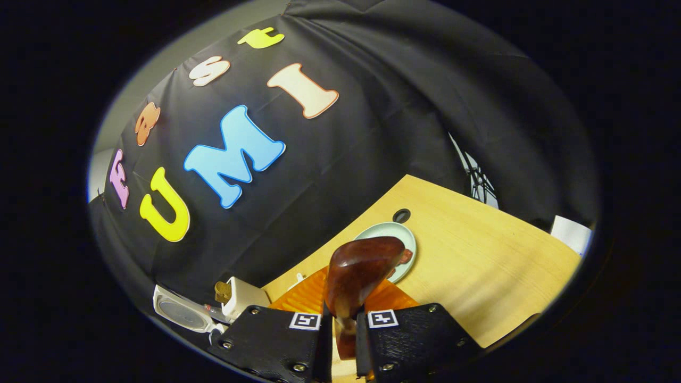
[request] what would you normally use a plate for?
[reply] serving or holding food
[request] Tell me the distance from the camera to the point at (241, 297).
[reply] approximately 370 mm
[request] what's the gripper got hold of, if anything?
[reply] a shiny reddish-brown object
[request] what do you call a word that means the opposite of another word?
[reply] it's called an antonym.
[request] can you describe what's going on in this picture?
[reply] a fisheye view looks past a black gripper toward a light wooden table with a pale round plate on it. behind the table hangs a dark cloth decorated with big colorful letters. a few small items sit off to the lower left.
